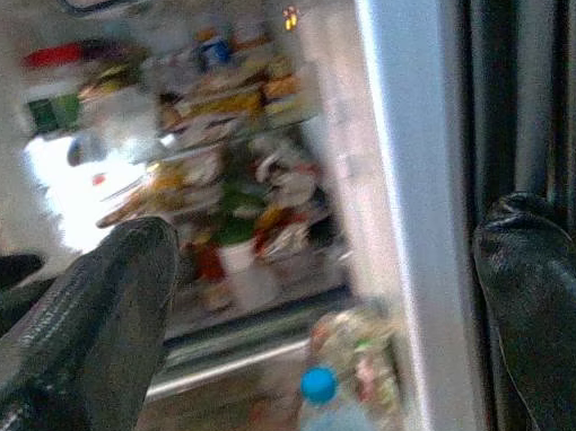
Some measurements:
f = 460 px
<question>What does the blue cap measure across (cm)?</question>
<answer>~3.1 cm</answer>
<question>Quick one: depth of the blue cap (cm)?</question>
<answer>~39.5 cm</answer>
